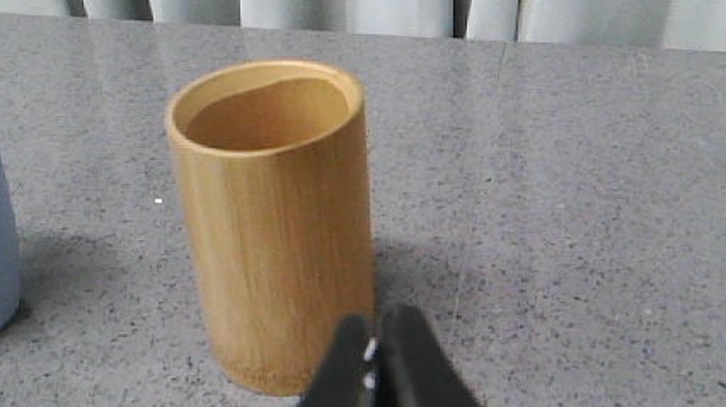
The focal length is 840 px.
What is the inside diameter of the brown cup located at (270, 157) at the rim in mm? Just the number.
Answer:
76
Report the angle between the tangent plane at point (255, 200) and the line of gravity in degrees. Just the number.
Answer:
1
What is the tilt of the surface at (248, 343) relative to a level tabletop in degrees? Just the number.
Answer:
87
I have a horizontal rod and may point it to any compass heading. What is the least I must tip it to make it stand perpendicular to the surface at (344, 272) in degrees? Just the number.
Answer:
2
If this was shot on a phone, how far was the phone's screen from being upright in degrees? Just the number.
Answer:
35
